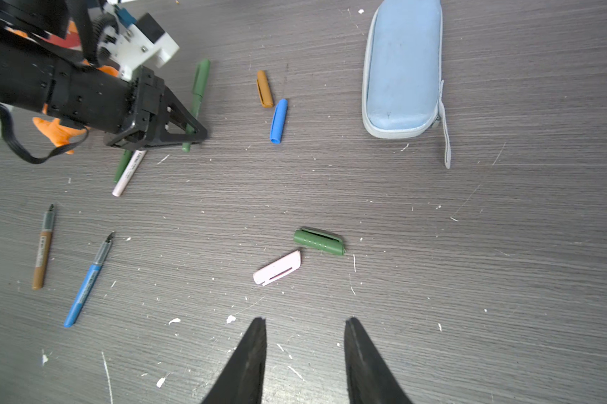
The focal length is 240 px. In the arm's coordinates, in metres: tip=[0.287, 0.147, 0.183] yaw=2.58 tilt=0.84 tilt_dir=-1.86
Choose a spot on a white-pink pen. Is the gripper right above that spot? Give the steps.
White-pink pen: pixel (129, 174)
Going straight down, the gripper lands at: (352, 299)
Offset right in the picture: about -0.323 m
Offset up in the picture: about 0.163 m
Picture right, in the arm's axes = (cos(yaw), sin(yaw)) = (cos(2.58), sin(2.58)) = (-0.846, 0.533)
Picture up, in the arm's axes = (-sin(yaw), cos(yaw)) = (-0.533, -0.846)
Move = offset right * picture right + offset up * picture up = -0.323 * (-0.846, 0.533) + 0.163 * (-0.533, -0.846) = (0.186, -0.310) m
Goal = tip + move = (0.287, 0.147) + (0.186, -0.310) = (0.473, -0.163) m
Length of the move = sqrt(0.186^2 + (-0.310)^2) = 0.362 m
Lined up (within 0.02 m)? 0.362 >= 0.02, so no
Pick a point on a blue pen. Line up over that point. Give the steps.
Blue pen: pixel (88, 279)
Going straight down, the gripper lands at: (352, 299)
Offset right in the picture: about -0.353 m
Offset up in the picture: about 0.021 m
Picture right, in the arm's axes = (cos(yaw), sin(yaw)) = (cos(2.58), sin(2.58)) = (-0.846, 0.533)
Picture up, in the arm's axes = (-sin(yaw), cos(yaw)) = (-0.533, -0.846)
Move = offset right * picture right + offset up * picture up = -0.353 * (-0.846, 0.533) + 0.021 * (-0.533, -0.846) = (0.287, -0.206) m
Goal = tip + move = (0.287, 0.147) + (0.287, -0.206) = (0.574, -0.059) m
Length of the move = sqrt(0.287^2 + (-0.206)^2) = 0.353 m
Lined up before the move (within 0.02 m)? 0.353 >= 0.02, so no
